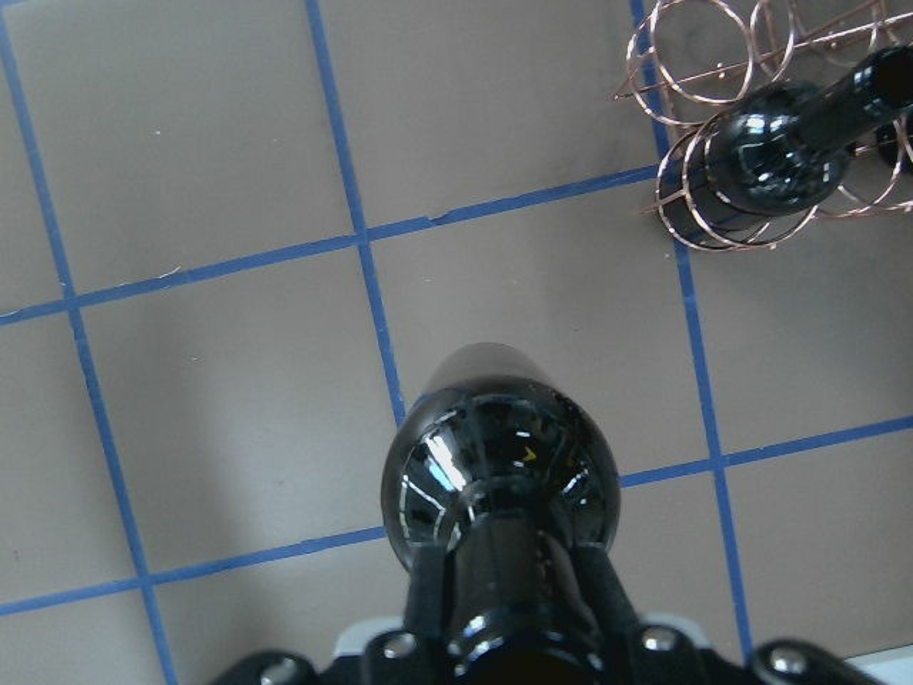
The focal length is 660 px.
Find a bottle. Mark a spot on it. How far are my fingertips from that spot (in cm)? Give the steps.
Where the fingertips would meet: pixel (509, 586), depth ~ 16.0 cm
Bottle: pixel (775, 153), depth ~ 33.7 cm
Ahead = object depth - fingertip depth = 33.7 - 16.0 = 17.7 cm
Right of the fingertips ~ 14.8 cm
Down from the fingertips ~ -15.5 cm
Distance = sqrt(ahead**2 + right**2 + down**2) = sqrt(17.7**2 + 14.8**2 + (-15.5)**2) = 27.8 cm
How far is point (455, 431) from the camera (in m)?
0.185
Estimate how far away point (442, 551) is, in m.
0.156
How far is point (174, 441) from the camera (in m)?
0.539
